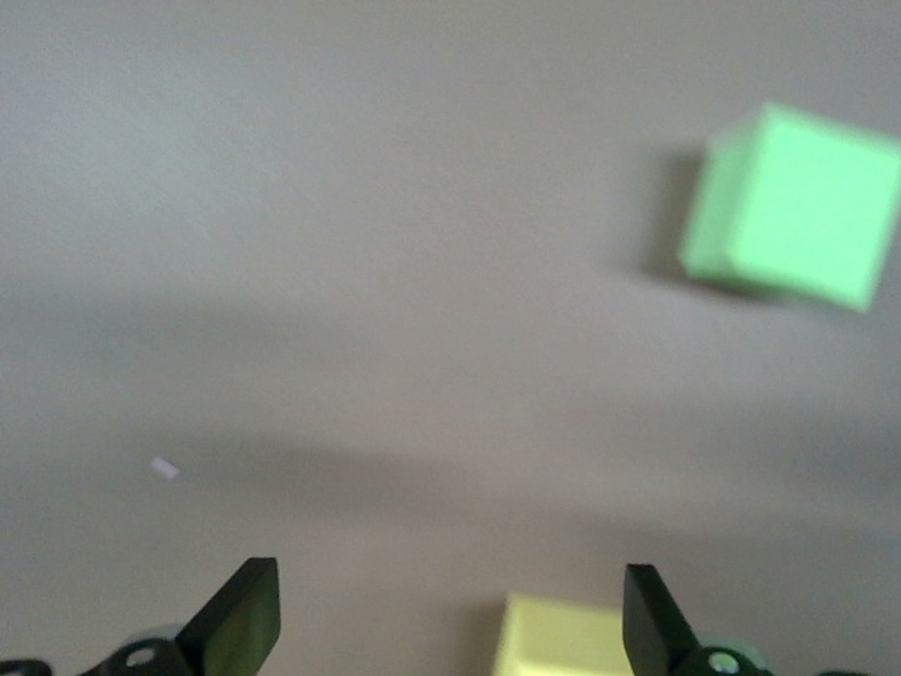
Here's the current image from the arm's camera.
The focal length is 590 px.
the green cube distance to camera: 23 cm
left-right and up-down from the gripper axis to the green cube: right by 13 cm; up by 12 cm
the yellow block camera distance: 25 cm
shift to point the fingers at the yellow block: right by 4 cm; down by 7 cm
